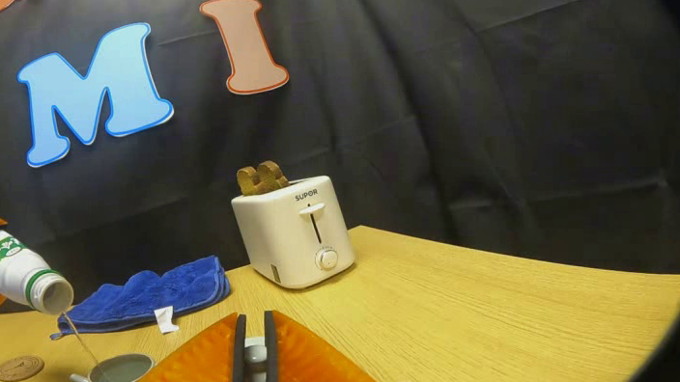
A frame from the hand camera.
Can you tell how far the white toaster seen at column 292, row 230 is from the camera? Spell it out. forty-three centimetres
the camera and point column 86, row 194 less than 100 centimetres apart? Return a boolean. true
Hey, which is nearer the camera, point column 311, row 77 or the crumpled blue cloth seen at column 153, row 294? the crumpled blue cloth seen at column 153, row 294
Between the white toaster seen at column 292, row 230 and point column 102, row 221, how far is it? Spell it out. forty-three centimetres
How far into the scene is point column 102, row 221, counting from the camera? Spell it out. fifty centimetres
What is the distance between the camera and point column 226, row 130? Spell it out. sixty-six centimetres
